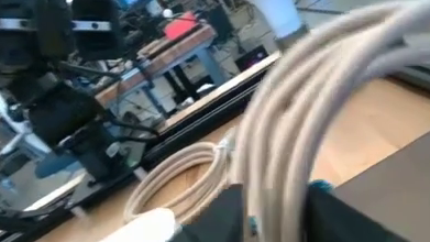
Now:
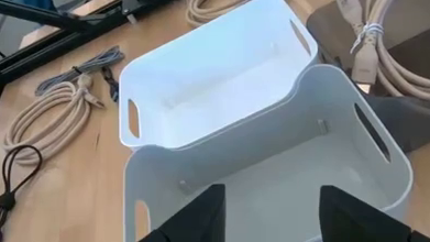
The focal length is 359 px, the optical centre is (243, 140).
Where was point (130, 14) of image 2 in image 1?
[76, 207]
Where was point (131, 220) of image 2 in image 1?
out of view
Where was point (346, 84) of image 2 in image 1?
out of view
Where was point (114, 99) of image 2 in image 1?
out of view
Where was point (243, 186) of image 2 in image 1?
out of view
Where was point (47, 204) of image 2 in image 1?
out of view
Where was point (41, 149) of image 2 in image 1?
out of view
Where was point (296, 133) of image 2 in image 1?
out of view
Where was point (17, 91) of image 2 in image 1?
out of view
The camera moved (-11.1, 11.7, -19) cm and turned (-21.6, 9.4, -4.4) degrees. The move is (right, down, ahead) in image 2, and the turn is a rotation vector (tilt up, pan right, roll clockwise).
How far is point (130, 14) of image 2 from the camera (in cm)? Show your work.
In image 1: (76, 207)
Lens distortion: small
Without the rotation = (76, 207) rotated by (21.6, -9.4, 4.4) degrees = (-4, 53)
Parallax in x = -4 - 130 = -134 px
Pixels from centre = -4 - 243 = -247 px
Depth = (focal length * move right - pixels from centre * move ahead) / parallax = (359 * (-11.1) - (-247) * (-19)) / (-134) = (-3984.9 - 4693) / (-134) = -8677.9 / (-134) = 64.8 cm
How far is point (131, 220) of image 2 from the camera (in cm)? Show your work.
In image 1: out of view, so can't triangulate
Depth by eye ≈ 26.8 cm
